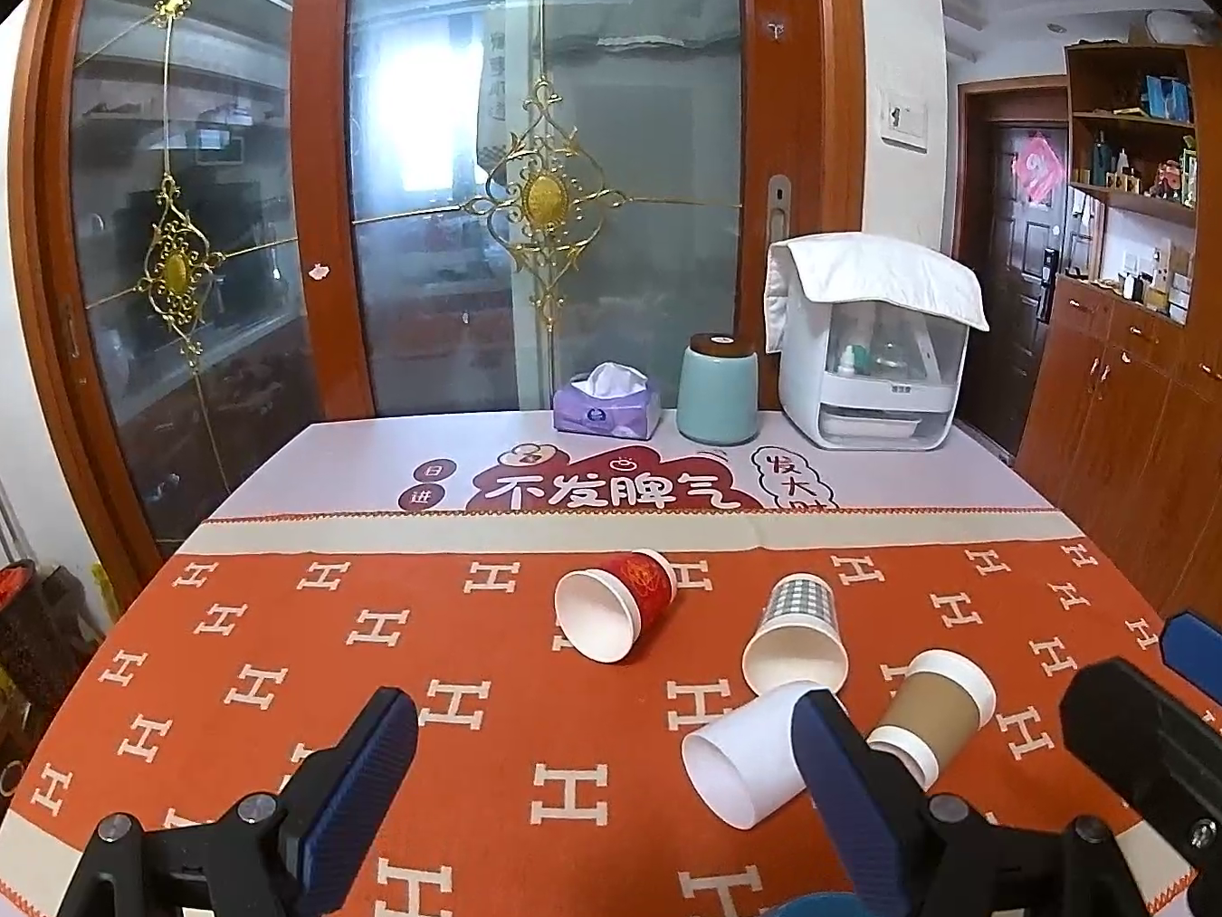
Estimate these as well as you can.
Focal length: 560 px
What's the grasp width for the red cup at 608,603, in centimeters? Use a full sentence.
For the red cup at 608,603, the width is 6.6 cm.
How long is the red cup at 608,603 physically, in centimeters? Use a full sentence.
The maximum extent of the red cup at 608,603 is roughly 9.8 cm.
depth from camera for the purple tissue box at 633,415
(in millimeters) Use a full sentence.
Measured from the camera, the purple tissue box at 633,415 is 759 mm away.
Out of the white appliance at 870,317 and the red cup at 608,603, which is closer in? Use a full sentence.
Between the red cup at 608,603 and the white appliance at 870,317, the nearer to the camera turns out to be the red cup.
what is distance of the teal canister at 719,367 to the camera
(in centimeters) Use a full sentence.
The teal canister at 719,367 lies at roughly 70.1 cm from the camera.
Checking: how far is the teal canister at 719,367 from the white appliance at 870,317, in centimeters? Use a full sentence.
A string stretched from the teal canister at 719,367 to the white appliance at 870,317 would measure 23.4 cm.
